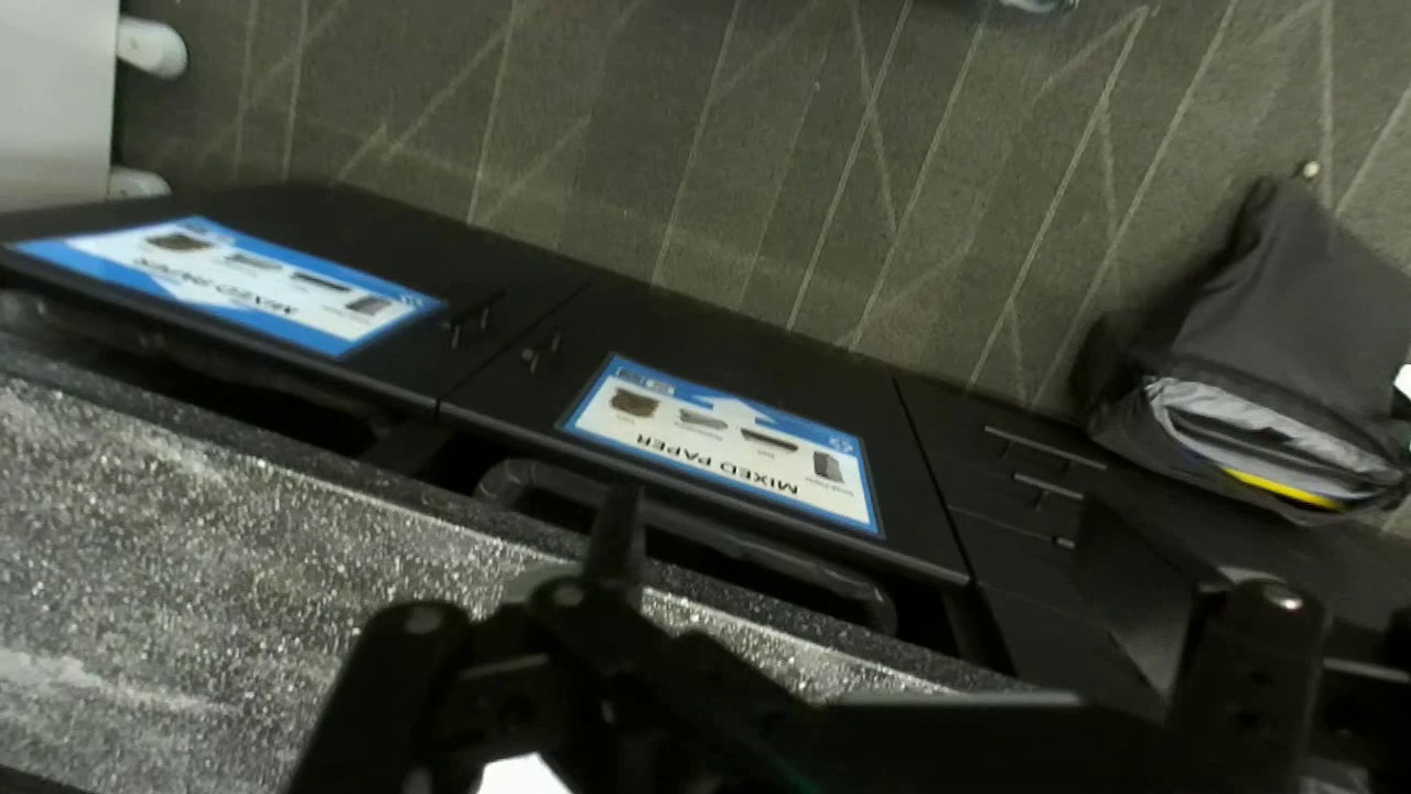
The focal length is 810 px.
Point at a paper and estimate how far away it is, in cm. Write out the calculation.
Position in the image: (718, 437)
Edges: (587, 393), (869, 488)
Size in pixels = √((869 − 587)² + (488 − 393)²) = 298 px
Real size ≈ 27.9 cm
Distance = focal length × real size / size in pixels = 810 × 27.9 / 298 = 75.8 cm
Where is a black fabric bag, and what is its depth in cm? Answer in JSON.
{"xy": [1231, 384], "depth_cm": 105.6}
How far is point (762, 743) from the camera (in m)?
0.08
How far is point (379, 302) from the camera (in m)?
0.82
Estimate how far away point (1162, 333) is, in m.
1.11
